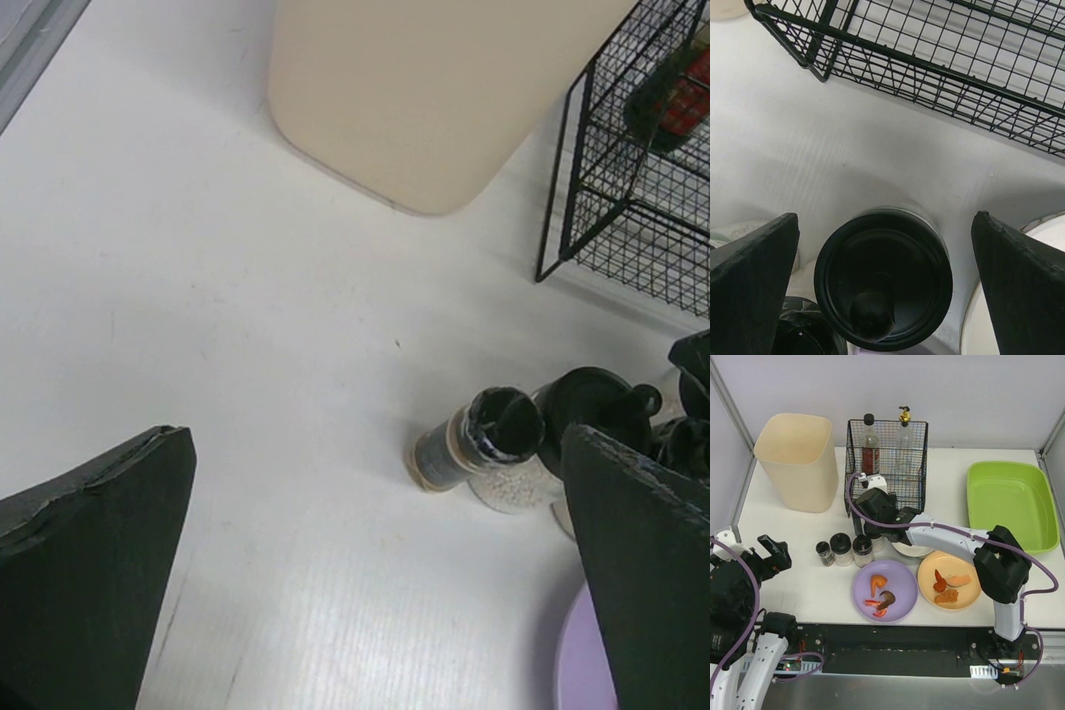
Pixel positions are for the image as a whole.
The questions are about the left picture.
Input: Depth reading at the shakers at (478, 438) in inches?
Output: 12.4
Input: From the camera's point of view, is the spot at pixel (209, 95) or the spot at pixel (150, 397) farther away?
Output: spot at pixel (209, 95)
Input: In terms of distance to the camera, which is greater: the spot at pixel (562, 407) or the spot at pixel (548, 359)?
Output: spot at pixel (548, 359)
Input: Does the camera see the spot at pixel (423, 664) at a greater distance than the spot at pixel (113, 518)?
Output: Yep.
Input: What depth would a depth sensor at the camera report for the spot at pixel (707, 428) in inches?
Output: 13.0
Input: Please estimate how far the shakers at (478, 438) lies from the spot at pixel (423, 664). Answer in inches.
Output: 5.8
